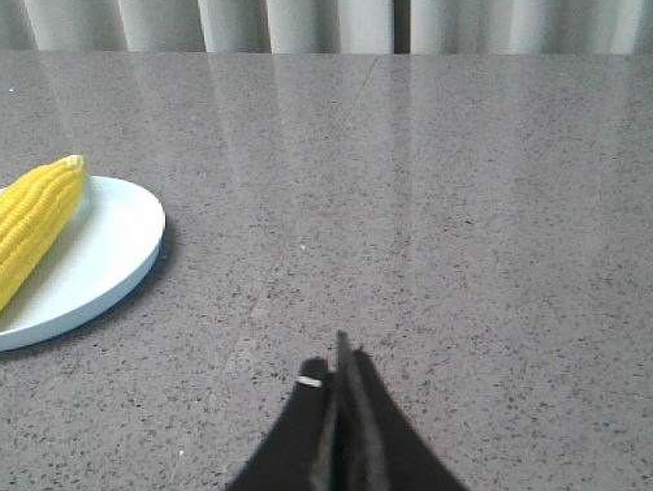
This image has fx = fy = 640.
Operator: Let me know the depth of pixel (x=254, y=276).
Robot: Around 0.414m.
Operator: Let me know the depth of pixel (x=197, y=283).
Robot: Around 0.413m.
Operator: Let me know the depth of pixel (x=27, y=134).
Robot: Around 0.631m.
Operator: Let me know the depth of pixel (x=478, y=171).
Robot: Around 0.510m.
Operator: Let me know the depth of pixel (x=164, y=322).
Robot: Around 0.382m.
